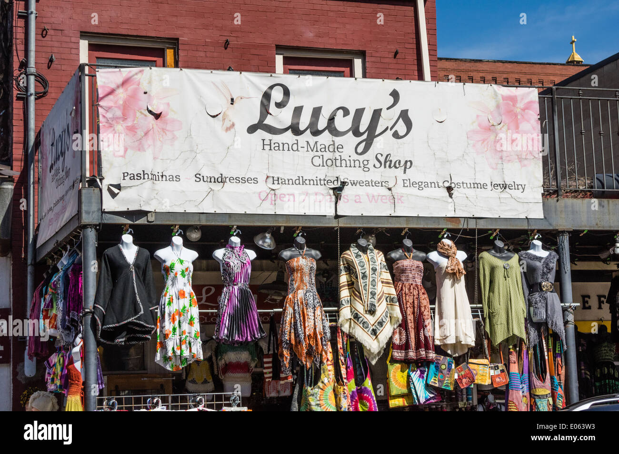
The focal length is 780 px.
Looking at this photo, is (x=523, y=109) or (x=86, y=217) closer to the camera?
(x=86, y=217)

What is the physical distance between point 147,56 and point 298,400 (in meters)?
6.38

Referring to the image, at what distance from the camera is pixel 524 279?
33.1 ft

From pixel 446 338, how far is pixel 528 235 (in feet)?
6.57

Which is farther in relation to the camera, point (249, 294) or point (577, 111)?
point (577, 111)

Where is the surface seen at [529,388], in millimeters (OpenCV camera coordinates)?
(2821, 2071, 9992)

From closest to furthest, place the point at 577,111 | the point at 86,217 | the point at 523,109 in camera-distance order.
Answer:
the point at 86,217 < the point at 523,109 < the point at 577,111

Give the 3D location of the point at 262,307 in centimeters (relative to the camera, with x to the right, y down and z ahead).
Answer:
(-70, 119, 1159)

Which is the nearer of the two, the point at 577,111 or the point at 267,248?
the point at 267,248

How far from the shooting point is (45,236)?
1043 cm

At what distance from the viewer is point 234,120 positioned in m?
9.43

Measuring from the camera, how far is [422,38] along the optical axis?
44.4ft

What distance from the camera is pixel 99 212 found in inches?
346

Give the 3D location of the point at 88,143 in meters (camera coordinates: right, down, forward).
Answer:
(-2.63, -0.99, 9.30)

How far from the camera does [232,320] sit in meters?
9.24

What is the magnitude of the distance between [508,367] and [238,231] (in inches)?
152

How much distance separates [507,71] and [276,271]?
2772 centimetres

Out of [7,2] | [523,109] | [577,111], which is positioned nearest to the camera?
[523,109]

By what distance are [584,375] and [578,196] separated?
3.12m

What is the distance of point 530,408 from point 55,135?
710 centimetres

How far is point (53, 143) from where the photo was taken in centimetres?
1039

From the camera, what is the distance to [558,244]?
10297mm

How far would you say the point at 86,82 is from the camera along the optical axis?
1072 centimetres
